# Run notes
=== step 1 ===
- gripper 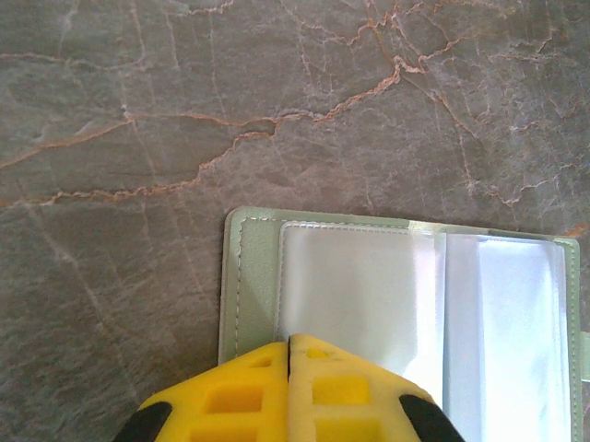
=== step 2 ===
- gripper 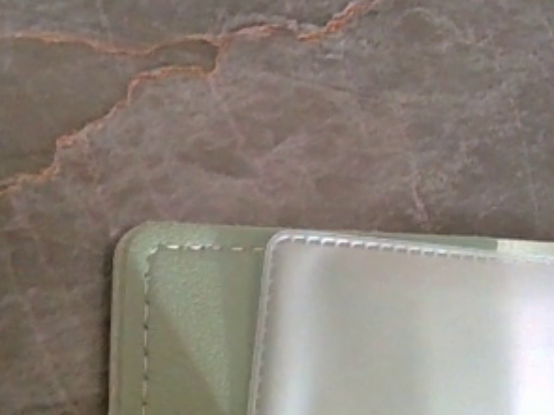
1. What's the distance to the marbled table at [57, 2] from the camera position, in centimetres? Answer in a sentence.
The distance between the camera and the marbled table at [57, 2] comes out to 8.9 cm.
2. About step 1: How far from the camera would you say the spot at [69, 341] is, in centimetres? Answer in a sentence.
The distance from the camera to the spot at [69, 341] is 7.5 cm.
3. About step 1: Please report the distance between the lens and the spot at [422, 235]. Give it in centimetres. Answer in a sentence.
From the look of it, the spot at [422, 235] is 12.2 cm from the camera.
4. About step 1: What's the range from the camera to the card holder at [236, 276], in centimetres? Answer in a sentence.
The card holder at [236, 276] is at a depth of 9.3 cm.
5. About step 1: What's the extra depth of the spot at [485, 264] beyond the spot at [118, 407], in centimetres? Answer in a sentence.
The offset in depth of the spot at [485, 264] relative to the spot at [118, 407] is 5.6 cm.
